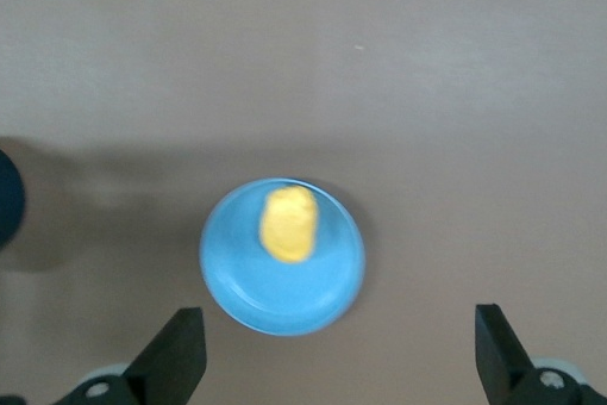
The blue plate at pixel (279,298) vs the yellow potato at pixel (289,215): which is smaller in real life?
yellow potato
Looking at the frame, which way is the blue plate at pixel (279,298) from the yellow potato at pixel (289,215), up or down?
down
